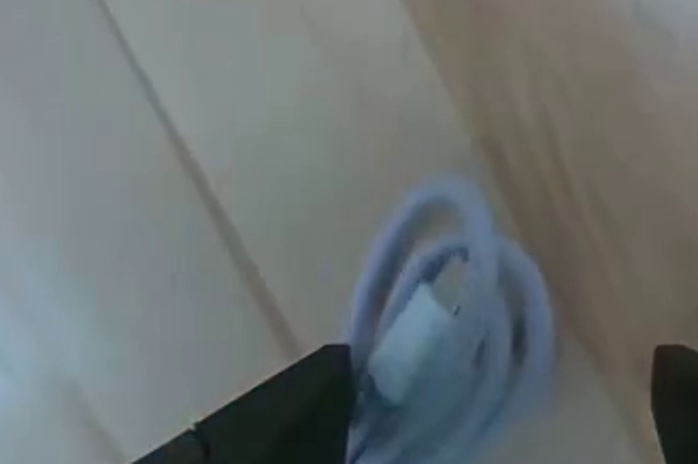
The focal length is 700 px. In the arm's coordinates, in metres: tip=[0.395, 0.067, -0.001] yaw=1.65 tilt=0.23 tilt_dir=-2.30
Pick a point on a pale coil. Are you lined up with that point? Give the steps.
Pale coil: at (441, 343)
Spot straight below the gripper: (509, 353)
Error right in the image ~ -0.011 m
Error up in the image ~ 0.002 m
Image right, in the arm's axes = (cos(yaw), sin(yaw)) = (cos(1.65), sin(1.65)) = (-0.079, 0.997)
Image up, in the arm's axes = (-sin(yaw), cos(yaw)) = (-0.997, -0.079)
Move = error right * image right + error up * image up = -0.011 * (-0.079, 0.997) + 0.002 * (-0.997, -0.079) = (-0.001, -0.011) m
Target = tip + move = (0.395, 0.067) + (-0.001, -0.011) = (0.394, 0.056) m
Distance to move = sqrt((-0.001)**2 + (-0.011)**2) = 0.011 m
Lined up (within 0.02 m)? 0.011 < 0.02, so yes
